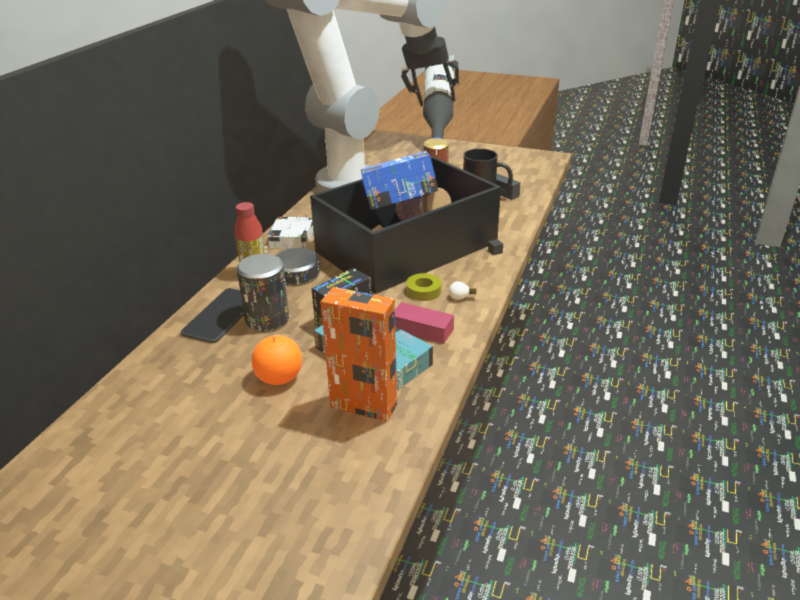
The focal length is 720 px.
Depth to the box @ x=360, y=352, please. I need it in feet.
About 3.1 ft.
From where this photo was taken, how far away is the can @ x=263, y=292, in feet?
That's 3.7 ft.
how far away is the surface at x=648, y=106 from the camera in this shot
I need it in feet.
I'd estimate 11.4 ft.
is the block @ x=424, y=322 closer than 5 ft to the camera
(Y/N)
Y
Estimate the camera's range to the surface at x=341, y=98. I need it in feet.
4.9 ft, roughly.
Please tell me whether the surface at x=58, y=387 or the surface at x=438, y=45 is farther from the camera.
The surface at x=438, y=45, I'd say.
